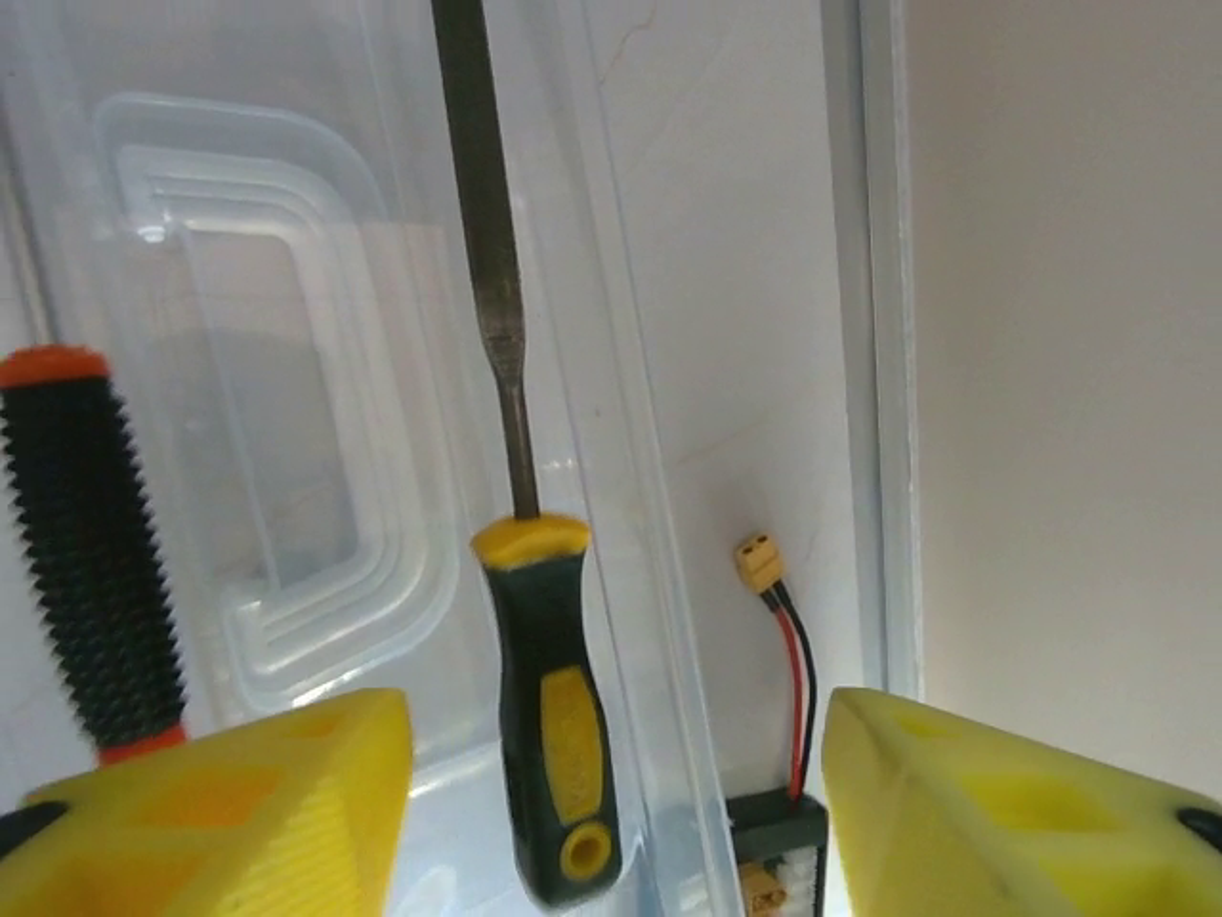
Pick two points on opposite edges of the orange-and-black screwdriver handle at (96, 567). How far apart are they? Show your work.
Real size: about 4.8 cm
Edge pixels: (41, 347), (140, 741)
Size in pixels = sqrt((140 - 41)^2 + (741 - 347)^2) = 406 px
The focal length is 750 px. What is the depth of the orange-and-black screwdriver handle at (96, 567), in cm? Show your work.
Distance from the camera = focal length * real size / size in pixels = 750 * 4.8 / 406 = 8.9 cm
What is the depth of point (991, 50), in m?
0.310
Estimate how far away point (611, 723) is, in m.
0.253
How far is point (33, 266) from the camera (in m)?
0.175
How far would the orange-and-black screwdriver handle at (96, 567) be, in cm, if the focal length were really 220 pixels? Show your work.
Distance from the camera = focal length * real size / size in pixels = 220 * 4.8 / 406 = 2.6 cm
